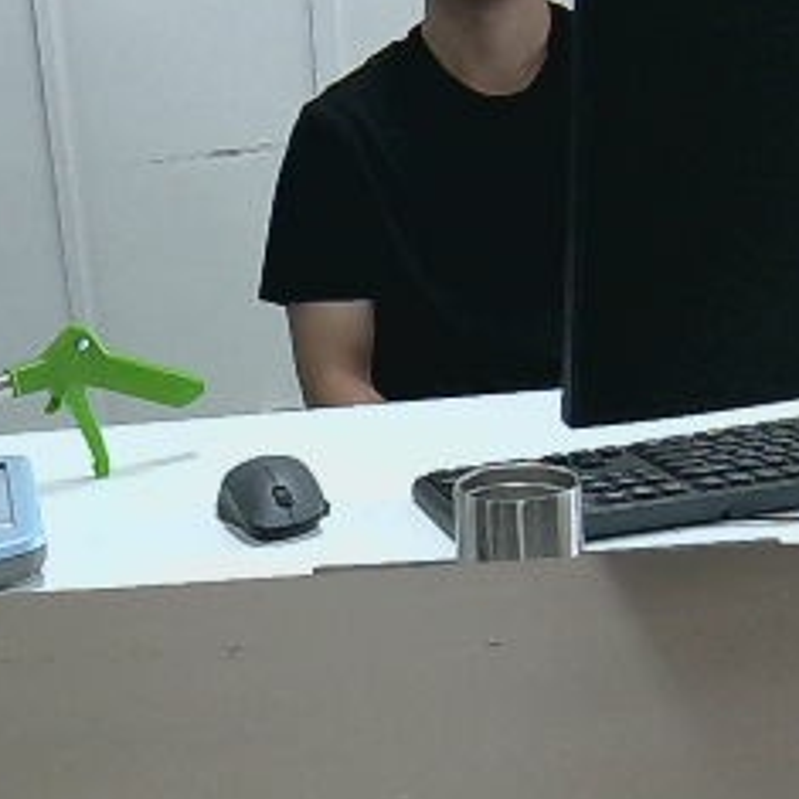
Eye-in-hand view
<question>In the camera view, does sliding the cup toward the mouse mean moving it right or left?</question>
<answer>left</answer>
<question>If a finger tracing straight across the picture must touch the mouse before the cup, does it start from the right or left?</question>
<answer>left</answer>
